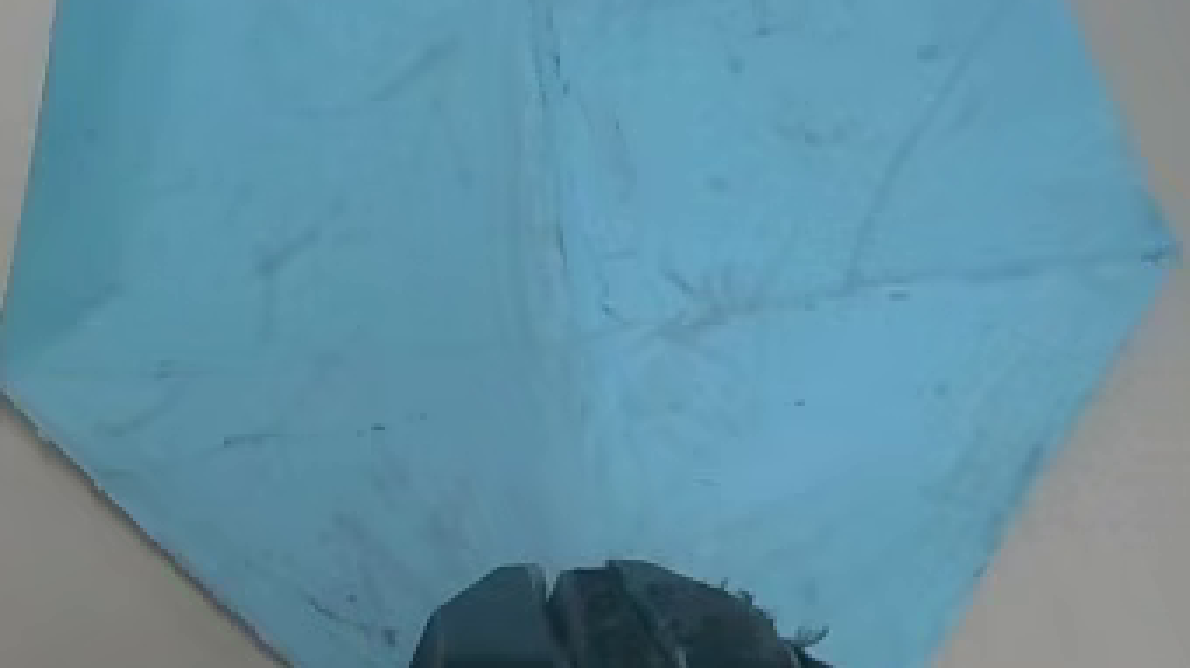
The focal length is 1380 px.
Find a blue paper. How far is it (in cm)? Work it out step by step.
Pixel: (582, 152)
Edge pixels: (33, 176), (1169, 243)
Apparent span = √((1169 − 33)² + (243 − 176)²) = 1138 px
Real span ≈ 10.1 cm
Distance = focal length × real span ÷ apparent span = 1380 × 10.1 ÷ 1138 = 12.2 cm
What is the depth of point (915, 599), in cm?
10.3
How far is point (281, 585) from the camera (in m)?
0.10
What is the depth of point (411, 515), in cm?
10.5
